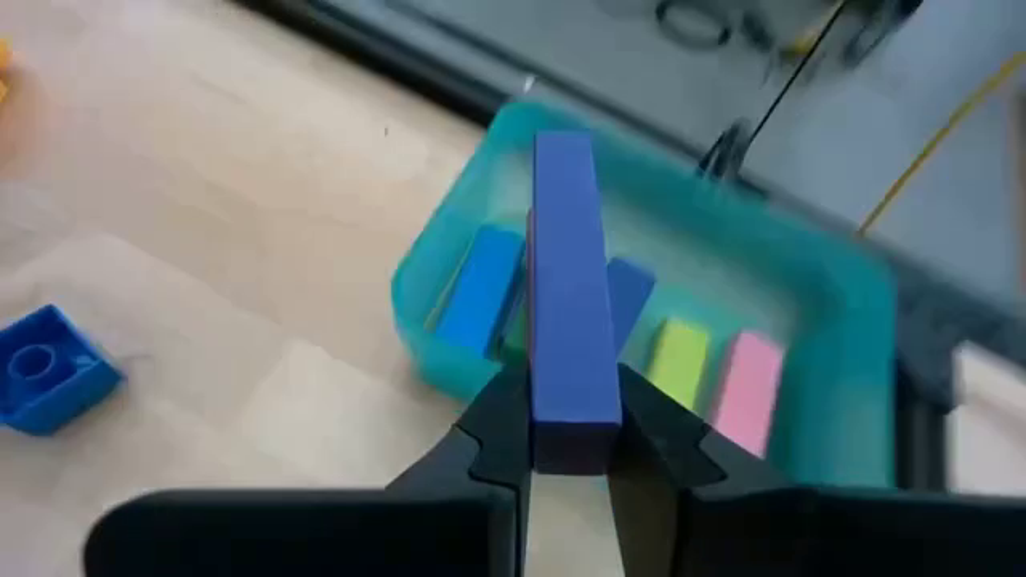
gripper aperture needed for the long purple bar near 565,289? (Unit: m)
0.014 meters
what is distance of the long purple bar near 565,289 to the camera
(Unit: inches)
3.9 inches
